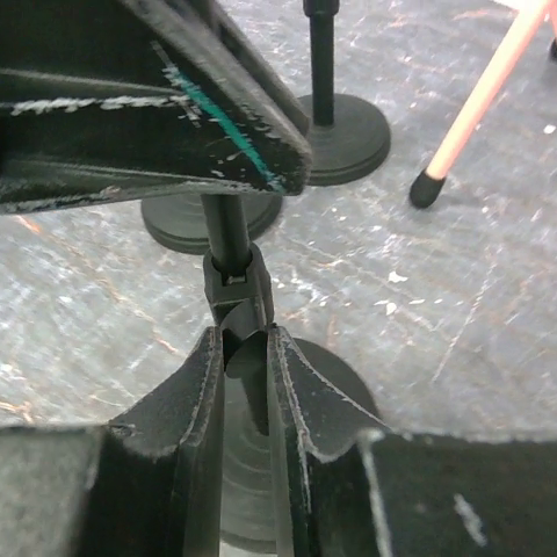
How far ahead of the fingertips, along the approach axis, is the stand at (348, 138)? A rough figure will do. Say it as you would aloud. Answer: Twenty-five centimetres
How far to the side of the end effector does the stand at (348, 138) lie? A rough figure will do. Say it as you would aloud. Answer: Right by eight centimetres
